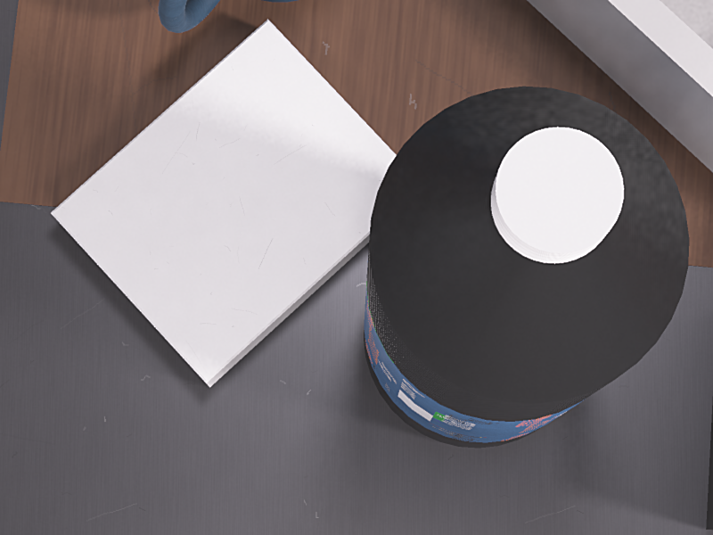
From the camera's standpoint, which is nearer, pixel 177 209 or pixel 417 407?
pixel 417 407

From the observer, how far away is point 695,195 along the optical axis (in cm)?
77.0

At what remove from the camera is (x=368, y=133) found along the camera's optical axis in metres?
0.752

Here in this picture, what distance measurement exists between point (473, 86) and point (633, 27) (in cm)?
9.0

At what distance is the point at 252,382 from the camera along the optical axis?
0.759 m

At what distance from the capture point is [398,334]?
52.8cm

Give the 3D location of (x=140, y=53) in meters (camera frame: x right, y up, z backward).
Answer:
(-0.087, 0.086, -0.777)

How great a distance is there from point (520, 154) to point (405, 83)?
32.5cm

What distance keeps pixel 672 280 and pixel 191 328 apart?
26.6 cm

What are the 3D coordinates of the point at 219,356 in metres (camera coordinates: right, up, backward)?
(-0.052, -0.034, -0.739)

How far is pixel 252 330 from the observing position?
741mm

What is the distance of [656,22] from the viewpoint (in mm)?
702

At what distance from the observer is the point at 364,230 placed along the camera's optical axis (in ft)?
2.449

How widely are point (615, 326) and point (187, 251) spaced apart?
27.4 centimetres

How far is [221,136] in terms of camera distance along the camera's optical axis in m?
0.752

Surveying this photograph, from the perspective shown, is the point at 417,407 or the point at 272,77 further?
the point at 272,77

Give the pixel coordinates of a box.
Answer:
(233, 202)

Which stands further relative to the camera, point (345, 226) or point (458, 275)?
point (345, 226)
